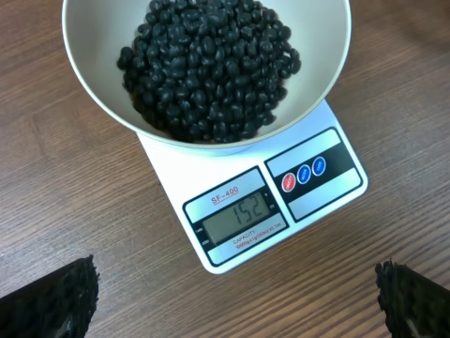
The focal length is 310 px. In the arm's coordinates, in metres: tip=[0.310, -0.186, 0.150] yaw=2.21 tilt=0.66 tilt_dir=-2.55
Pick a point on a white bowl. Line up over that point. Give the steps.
White bowl: pixel (101, 22)
Spot straight below the gripper: (236, 251)
Gap right in the picture: about -0.094 m
Gap up in the picture: about 0.150 m
Picture right, in the arm's axes = (cos(yaw), sin(yaw)) = (cos(2.21), sin(2.21)) = (-0.597, 0.803)
Picture up, in the arm's axes = (-sin(yaw), cos(yaw)) = (-0.803, -0.597)
Move = gap right * picture right + gap up * picture up = -0.094 * (-0.597, 0.803) + 0.150 * (-0.803, -0.597) = (-0.064, -0.165) m
New position = tip + move = (0.310, -0.186) + (-0.064, -0.165) = (0.246, -0.351) m
Length of the move = sqrt((-0.064)^2 + (-0.165)^2) = 0.177 m
Already lined up (within 0.02 m)? 0.177 >= 0.02, so no
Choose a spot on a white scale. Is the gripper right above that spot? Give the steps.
White scale: pixel (249, 195)
Spot straight below the gripper: (236, 251)
Gap right in the picture: about 0.010 m
Gap up in the picture: about 0.044 m
Picture right, in the arm's axes = (cos(yaw), sin(yaw)) = (cos(2.21), sin(2.21)) = (-0.597, 0.803)
Picture up, in the arm's axes = (-sin(yaw), cos(yaw)) = (-0.803, -0.597)
Move = gap right * picture right + gap up * picture up = 0.010 * (-0.597, 0.803) + 0.044 * (-0.803, -0.597) = (-0.041, -0.018) m
New position = tip + move = (0.310, -0.186) + (-0.041, -0.018) = (0.269, -0.204) m
Length of the move = sqrt((-0.041)^2 + (-0.018)^2) = 0.045 m
Lined up (within 0.02 m)? 0.045 >= 0.02, so no
